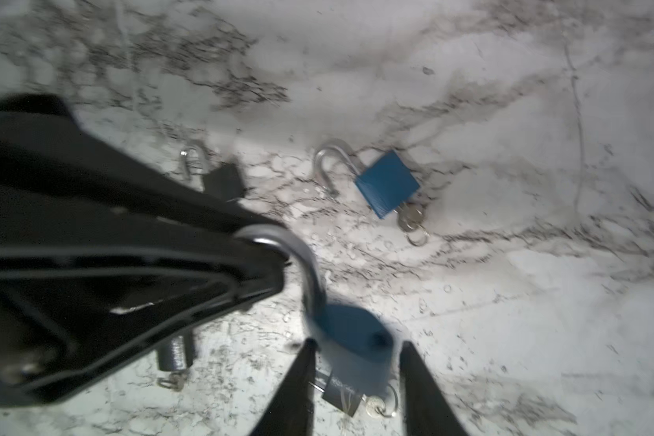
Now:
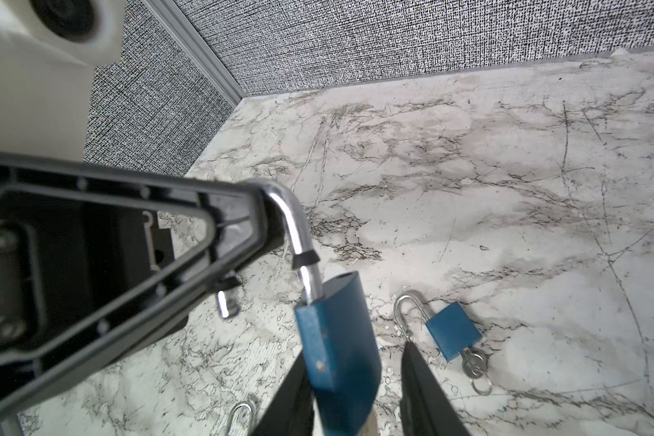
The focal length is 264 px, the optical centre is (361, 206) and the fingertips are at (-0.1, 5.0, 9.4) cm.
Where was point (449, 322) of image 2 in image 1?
[383, 174]
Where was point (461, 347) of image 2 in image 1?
[396, 201]
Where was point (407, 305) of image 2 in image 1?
[329, 160]
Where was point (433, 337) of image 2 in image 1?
[363, 195]
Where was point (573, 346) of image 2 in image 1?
[514, 183]
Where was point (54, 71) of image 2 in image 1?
out of view
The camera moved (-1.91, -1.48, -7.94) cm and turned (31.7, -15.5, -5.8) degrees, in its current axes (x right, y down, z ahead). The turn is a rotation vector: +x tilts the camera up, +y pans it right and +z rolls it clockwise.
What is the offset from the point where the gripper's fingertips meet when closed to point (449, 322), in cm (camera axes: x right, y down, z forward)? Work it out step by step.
In image 1: (383, 174)
Lens distortion: small, but non-square pixels can throw off triangulation
Depth by eye ~ 24.1 cm
Right of the camera ~ 8.1 cm
Down from the camera ~ 9.9 cm
Offset = (right, down, depth) - fingertips = (8.1, 9.9, 24.1) - (-0.1, 5.0, 9.4) = (8.2, 4.9, 14.7) cm
Would closing now pinch that exact spot? no
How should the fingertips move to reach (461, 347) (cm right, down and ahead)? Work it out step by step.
In image 1: (396, 201)
Lens distortion: small, but non-square pixels can throw off triangulation
Depth by eye ~ 22.8 cm
Right of the camera ~ 8.7 cm
Down from the camera ~ 11.4 cm
Offset = (right, down, depth) - fingertips = (8.7, 11.4, 22.8) - (-0.1, 5.0, 9.4) = (8.8, 6.4, 13.4) cm
Would closing now pinch that exact spot? no
